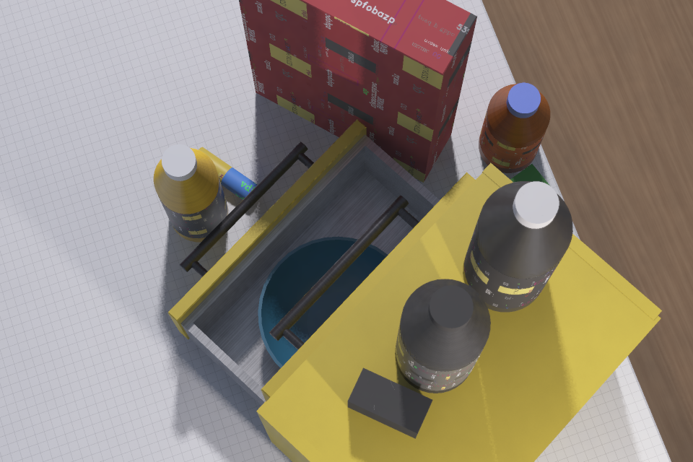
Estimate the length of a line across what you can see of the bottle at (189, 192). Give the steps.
True span: about 5.7 cm
Opposite edges: (162, 205), (219, 178)
Span in the image = sqrt((219 - 162)^2 + (205 - 178)^2) = 63 px
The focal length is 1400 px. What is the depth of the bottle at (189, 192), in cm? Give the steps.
Depth = focal length * true span / span in the image = 1400 * 5.7 / 63 = 126.7 cm
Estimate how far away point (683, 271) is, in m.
2.028
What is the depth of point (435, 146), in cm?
133.9
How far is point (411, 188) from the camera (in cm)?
132.0
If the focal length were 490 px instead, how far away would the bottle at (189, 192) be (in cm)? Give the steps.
Depth = focal length * true span / span in the image = 490 * 5.7 / 63 = 44.3 cm
